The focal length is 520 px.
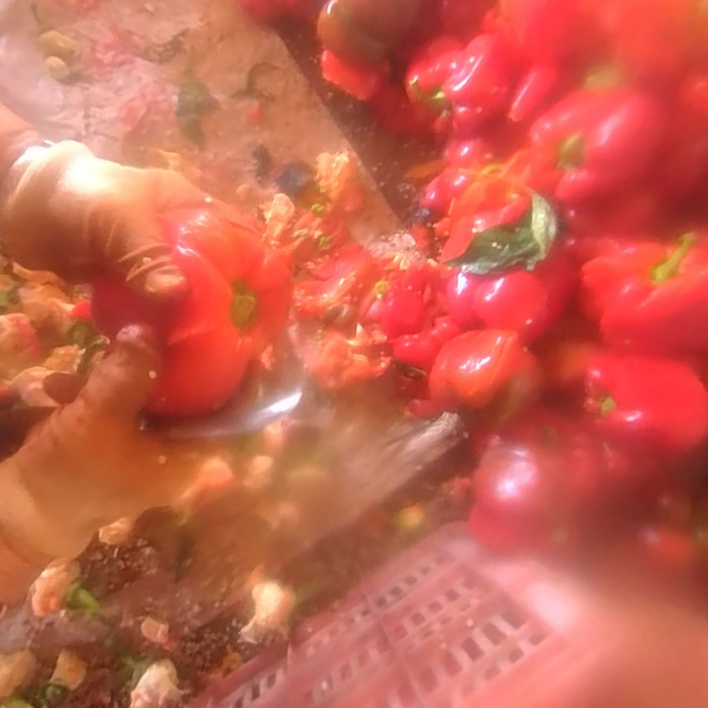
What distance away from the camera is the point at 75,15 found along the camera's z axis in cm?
55.7

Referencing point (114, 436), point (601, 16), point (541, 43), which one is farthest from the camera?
point (541, 43)

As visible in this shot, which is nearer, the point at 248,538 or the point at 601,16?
the point at 601,16

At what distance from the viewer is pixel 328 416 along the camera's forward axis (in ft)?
1.664

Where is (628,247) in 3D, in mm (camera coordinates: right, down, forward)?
(233, -91, 445)

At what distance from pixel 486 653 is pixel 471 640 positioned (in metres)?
0.018

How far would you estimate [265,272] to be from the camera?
0.279 meters

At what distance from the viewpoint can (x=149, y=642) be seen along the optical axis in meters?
0.476

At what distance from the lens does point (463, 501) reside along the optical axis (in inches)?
20.60

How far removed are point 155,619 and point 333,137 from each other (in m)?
0.526

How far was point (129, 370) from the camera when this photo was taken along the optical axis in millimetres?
248

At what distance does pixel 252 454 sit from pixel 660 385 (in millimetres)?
360

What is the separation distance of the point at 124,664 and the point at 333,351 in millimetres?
343

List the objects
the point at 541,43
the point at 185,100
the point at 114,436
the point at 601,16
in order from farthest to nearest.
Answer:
the point at 185,100
the point at 541,43
the point at 601,16
the point at 114,436

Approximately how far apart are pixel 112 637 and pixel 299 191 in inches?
18.53

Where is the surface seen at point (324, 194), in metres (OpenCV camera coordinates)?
(-0.032, -0.172, 0.549)

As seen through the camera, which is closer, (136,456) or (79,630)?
(136,456)

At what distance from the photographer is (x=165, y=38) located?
0.566 metres

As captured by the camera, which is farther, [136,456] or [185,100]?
[185,100]

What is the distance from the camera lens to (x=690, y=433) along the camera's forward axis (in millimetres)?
424

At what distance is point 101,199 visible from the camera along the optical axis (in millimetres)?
248

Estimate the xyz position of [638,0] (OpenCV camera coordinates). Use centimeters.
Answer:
(21.8, -27.2, 39.5)

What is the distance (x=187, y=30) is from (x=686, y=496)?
28.00 inches
